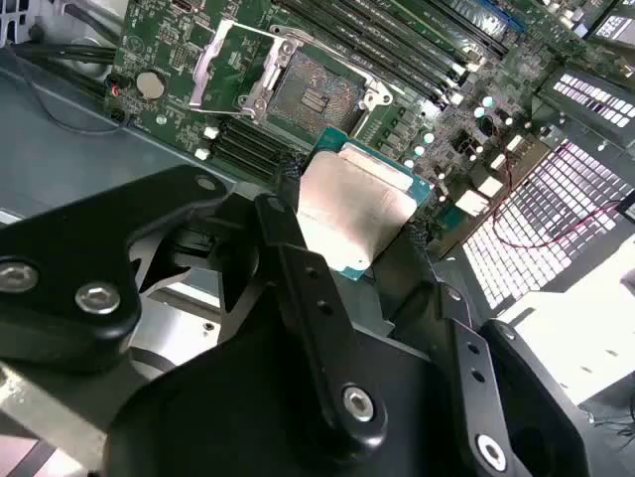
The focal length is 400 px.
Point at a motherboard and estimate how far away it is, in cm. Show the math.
Position in the image: (239, 83)
Endpoints: (113, 111), (531, 111)
Span in pixels = 531 - 113 = 418 px
Physical span: about 32.6 cm
Distance from the camera = focal length * physical span / span in pixels = 400 * 32.6 / 418 = 31.2 cm
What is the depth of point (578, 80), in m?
0.258
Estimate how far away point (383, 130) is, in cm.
31.4
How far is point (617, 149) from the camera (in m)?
0.232
